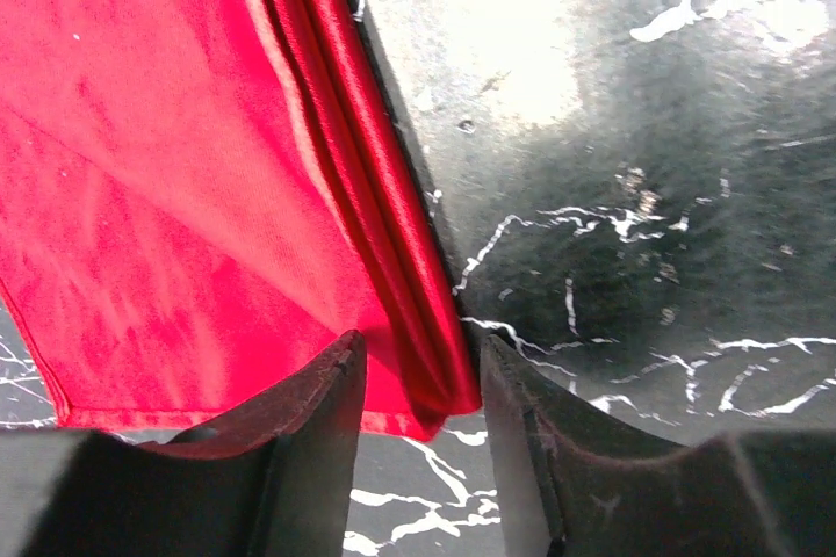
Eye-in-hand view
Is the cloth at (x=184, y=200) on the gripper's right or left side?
Left
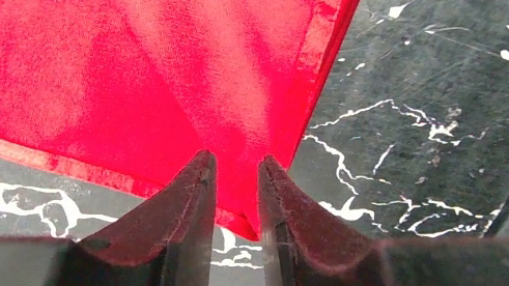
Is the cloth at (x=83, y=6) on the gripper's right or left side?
Left
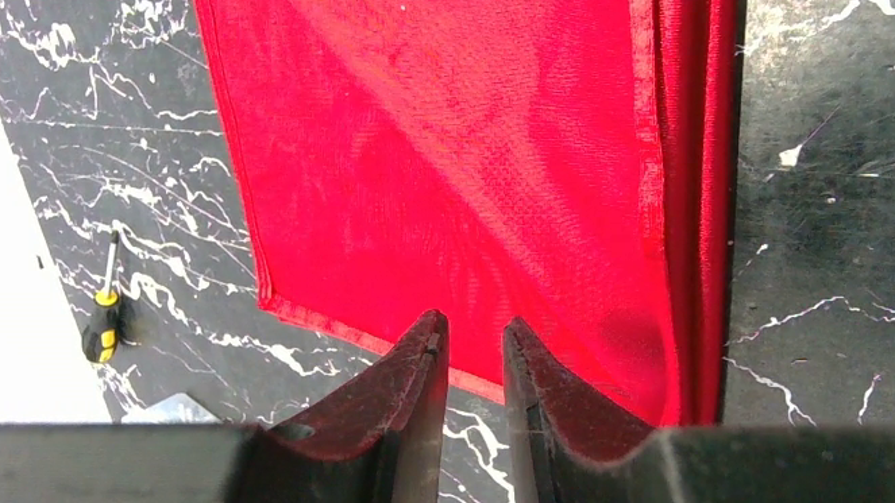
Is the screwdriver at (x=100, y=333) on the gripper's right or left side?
Left
